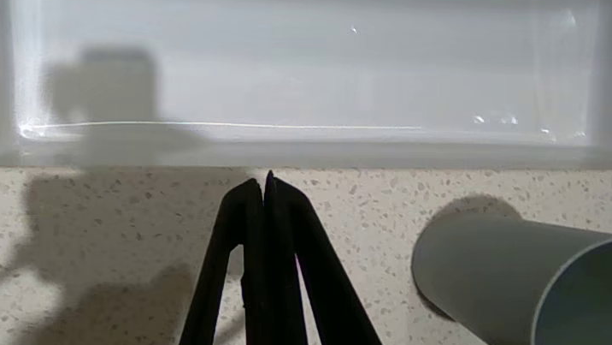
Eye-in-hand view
Which of point 97,58 and the plain grey cylindrical cup located at 559,306 is at the front, depth-wise?
The plain grey cylindrical cup located at 559,306
How far is point 436,145 from where the picture was taken (metres)? A rough figure will do.
0.48 m
Point 371,61 is how far from the camera (metres)? A rough figure will do.
0.46 m
Could you check if point 82,234 is closer to the camera than 0.6 m? Answer yes or no.
Yes
Tell me if point 545,57 is farther away than point 217,86. Answer yes or no.
Yes
Point 62,74 — depth (metres)? A rough figure will do.
0.37 m
